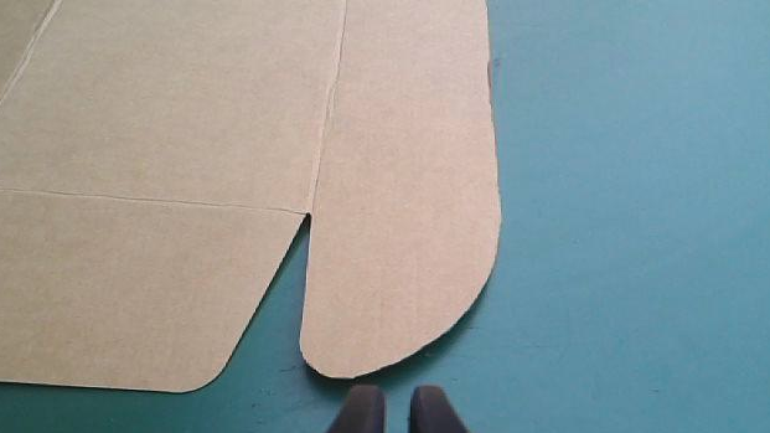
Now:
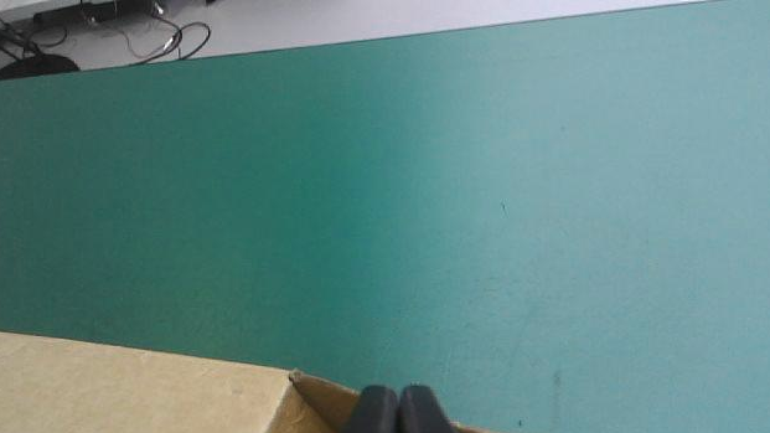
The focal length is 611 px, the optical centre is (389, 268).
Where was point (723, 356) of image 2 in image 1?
[661, 53]
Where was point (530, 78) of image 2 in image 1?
out of view
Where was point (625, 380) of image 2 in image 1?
[569, 59]
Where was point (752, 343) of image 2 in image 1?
[687, 46]
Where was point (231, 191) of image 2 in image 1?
out of view
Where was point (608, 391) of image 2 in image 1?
[552, 66]
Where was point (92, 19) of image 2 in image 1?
out of view
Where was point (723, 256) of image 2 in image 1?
out of view
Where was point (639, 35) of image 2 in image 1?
out of view
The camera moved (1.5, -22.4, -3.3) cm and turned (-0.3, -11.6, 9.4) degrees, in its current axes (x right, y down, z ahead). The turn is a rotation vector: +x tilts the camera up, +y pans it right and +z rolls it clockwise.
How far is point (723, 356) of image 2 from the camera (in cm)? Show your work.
Match in image 1: (661, 53)
Lens distortion: small
Without the rotation = (661, 53) rotated by (0.3, 11.6, -9.4) degrees = (780, -33)
Disparity in y = -33 - 356 = -389 px
Pixels from centre = -33 - 268 = -301 px
Depth = (focal length * move down - pixels from centre * move ahead) / disparity = (611 * (-22.4) - (-301) * (-3.3)) / (-389) = (-13686.4 - 993.3) / (-389) = -14679.7 / (-389) = 37.7 cm
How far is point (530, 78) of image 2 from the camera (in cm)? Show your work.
Match in image 1: out of view, so can't triangulate
Estimated depth ≈ 54.0 cm
